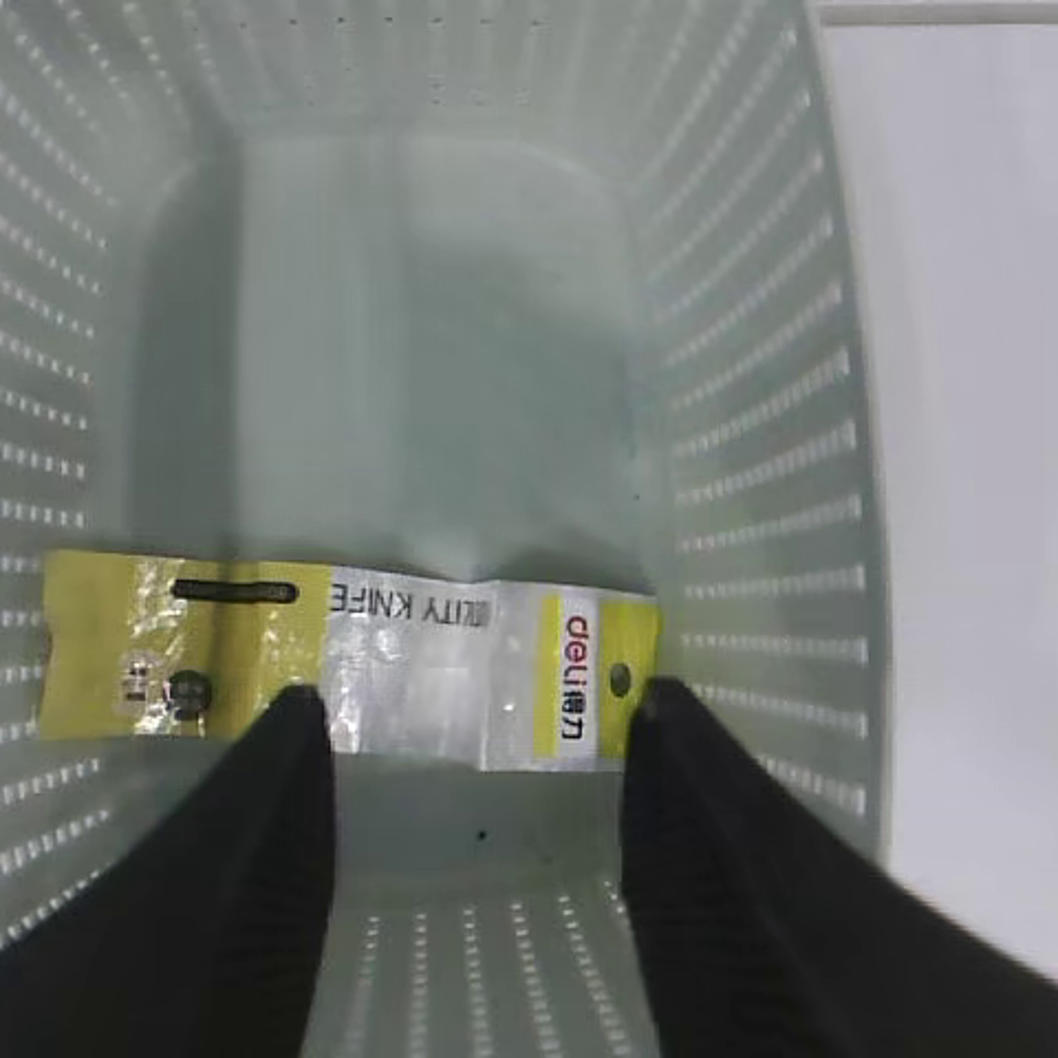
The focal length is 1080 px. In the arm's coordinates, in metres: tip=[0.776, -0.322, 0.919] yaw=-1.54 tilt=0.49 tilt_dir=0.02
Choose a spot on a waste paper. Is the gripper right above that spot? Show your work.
Waste paper: at (351, 649)
Going straight down, the gripper lands at: (461, 638)
Offset right in the picture: about -0.022 m
Offset up in the picture: about -0.002 m
Picture right, in the arm's axes = (cos(yaw), sin(yaw)) = (cos(-1.54), sin(-1.54)) = (0.031, -1.000)
Picture up, in the arm's axes = (-sin(yaw), cos(yaw)) = (1.000, 0.031)
Move = offset right * picture right + offset up * picture up = -0.022 * (0.031, -1.000) + (-0.002) * (1.000, 0.031) = (-0.003, 0.022) m
Target = tip + move = (0.776, -0.322) + (-0.003, 0.022) = (0.773, -0.300) m
Length of the move = sqrt((-0.003)^2 + 0.022^2) = 0.022 m
Lined up (within 0.02 m)? 0.022 >= 0.02, so no
